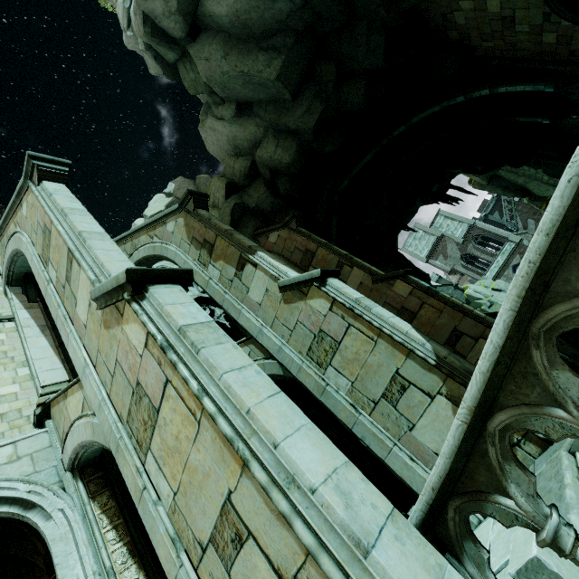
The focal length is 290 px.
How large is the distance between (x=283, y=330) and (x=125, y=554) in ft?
17.8

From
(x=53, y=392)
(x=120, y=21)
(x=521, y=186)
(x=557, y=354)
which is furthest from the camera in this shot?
(x=521, y=186)

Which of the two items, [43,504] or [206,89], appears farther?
[206,89]

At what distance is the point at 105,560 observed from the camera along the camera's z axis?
17.6ft

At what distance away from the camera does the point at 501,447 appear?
1935 mm

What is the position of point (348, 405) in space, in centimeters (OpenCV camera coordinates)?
(134, 263, 655)

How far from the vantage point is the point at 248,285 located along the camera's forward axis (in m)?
8.57

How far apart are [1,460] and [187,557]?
20.2 feet

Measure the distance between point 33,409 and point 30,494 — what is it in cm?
266

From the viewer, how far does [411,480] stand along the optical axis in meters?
5.70

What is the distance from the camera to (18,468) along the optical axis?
631 centimetres

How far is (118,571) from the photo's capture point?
5.30 meters

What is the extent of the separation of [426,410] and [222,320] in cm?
1143

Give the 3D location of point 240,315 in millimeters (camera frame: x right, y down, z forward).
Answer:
(-1490, 779, 8750)

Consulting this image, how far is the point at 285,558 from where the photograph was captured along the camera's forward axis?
220cm

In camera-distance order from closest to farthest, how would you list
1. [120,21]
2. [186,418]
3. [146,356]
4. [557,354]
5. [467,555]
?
1. [557,354]
2. [467,555]
3. [186,418]
4. [146,356]
5. [120,21]

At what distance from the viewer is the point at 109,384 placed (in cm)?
443

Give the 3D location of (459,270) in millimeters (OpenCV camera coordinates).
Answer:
(26971, -3093, 46031)

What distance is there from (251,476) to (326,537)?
2.38 feet

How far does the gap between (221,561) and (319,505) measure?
59.3 inches

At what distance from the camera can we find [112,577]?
5.21 meters

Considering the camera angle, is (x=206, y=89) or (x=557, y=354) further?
(x=206, y=89)

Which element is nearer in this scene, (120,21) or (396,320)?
(396,320)
